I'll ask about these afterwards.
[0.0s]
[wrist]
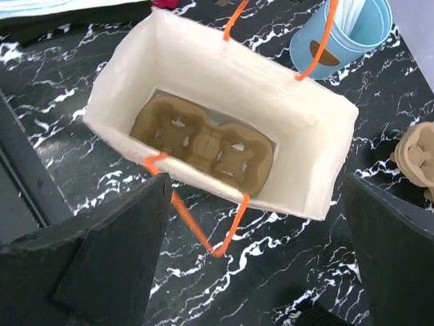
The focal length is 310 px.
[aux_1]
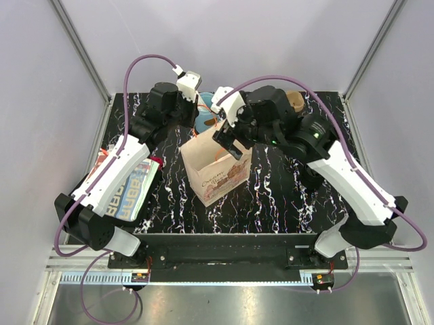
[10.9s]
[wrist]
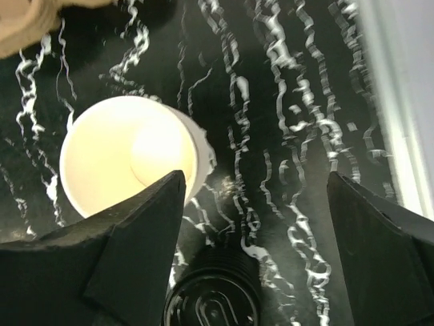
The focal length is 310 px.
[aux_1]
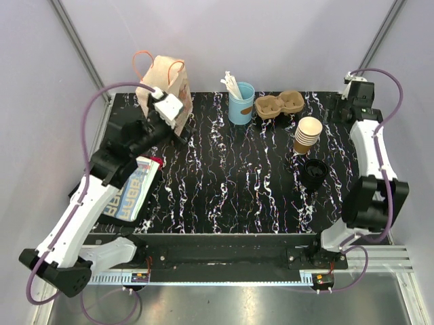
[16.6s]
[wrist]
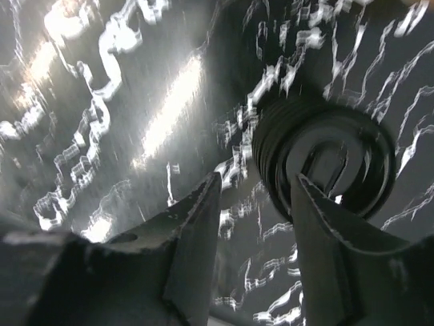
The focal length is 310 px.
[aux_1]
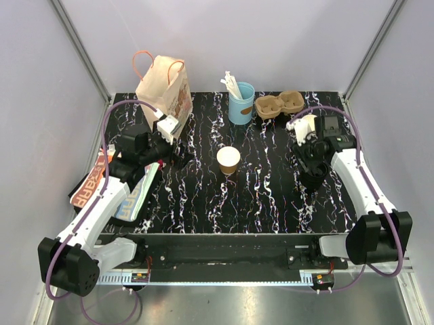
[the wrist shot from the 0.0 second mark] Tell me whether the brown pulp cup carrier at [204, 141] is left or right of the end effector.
Looks like left.

